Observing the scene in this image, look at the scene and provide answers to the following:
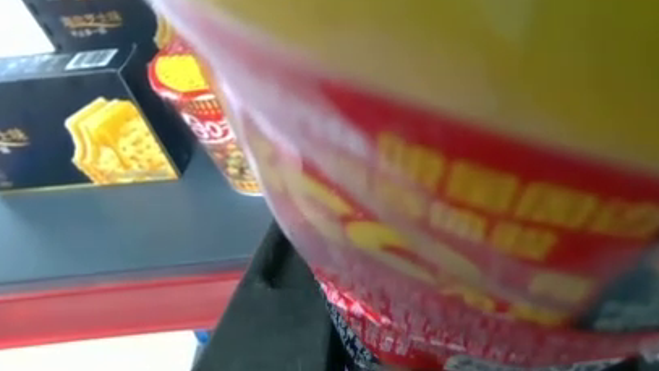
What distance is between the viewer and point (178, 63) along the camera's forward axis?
34.1 cm

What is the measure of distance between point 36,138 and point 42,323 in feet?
0.420

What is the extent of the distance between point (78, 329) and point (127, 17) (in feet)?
0.925

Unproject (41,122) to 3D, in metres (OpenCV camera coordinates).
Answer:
(-0.196, -0.044, 0.393)

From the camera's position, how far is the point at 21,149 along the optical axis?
412 mm

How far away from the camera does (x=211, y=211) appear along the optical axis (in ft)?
1.294

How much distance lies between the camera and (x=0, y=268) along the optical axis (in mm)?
403

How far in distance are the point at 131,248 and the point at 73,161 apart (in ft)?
0.280

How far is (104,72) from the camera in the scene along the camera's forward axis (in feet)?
1.167

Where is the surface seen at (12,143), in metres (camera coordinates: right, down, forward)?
(-0.223, -0.031, 0.409)

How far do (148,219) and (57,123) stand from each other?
0.292 feet

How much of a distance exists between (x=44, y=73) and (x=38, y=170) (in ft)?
0.305

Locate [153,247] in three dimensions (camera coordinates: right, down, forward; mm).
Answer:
(-119, 41, 386)

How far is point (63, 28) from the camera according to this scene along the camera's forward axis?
531 millimetres

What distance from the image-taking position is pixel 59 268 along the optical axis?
0.392 meters

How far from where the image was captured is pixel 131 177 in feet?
1.397

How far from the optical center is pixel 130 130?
39.0 centimetres
